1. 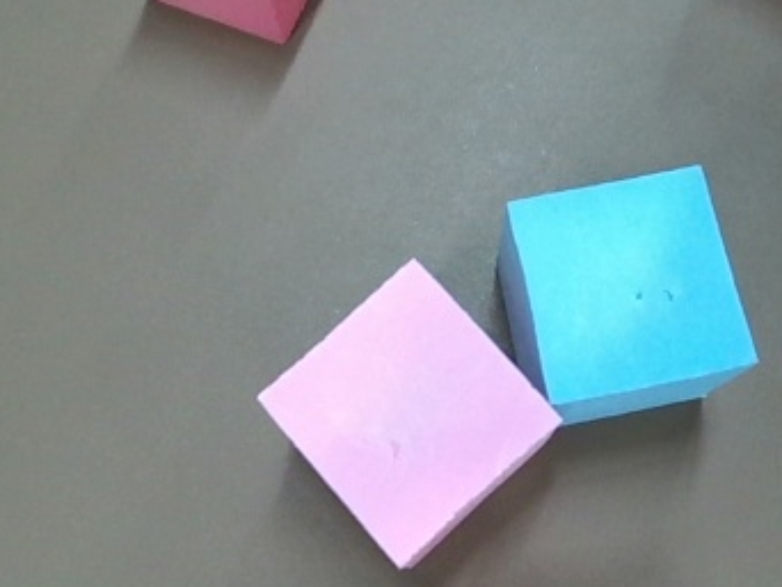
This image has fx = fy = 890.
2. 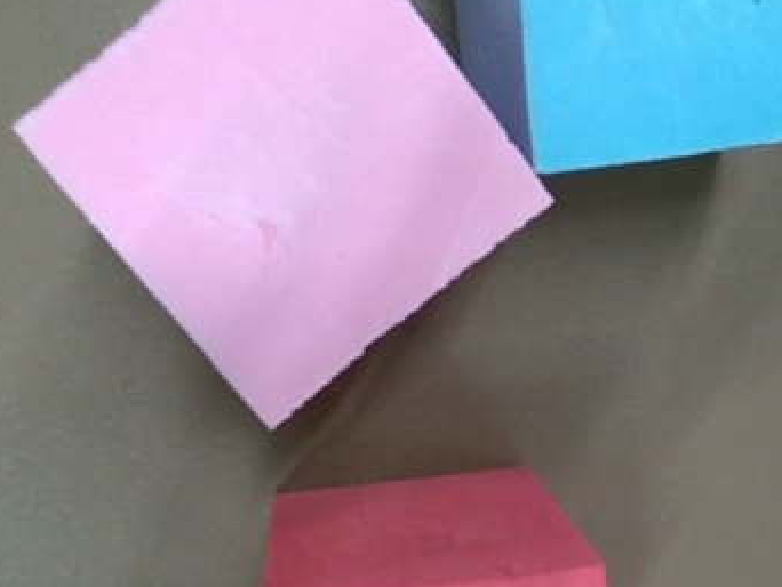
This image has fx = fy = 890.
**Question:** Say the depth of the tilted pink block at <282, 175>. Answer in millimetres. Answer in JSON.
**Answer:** {"answer_mm": 138}

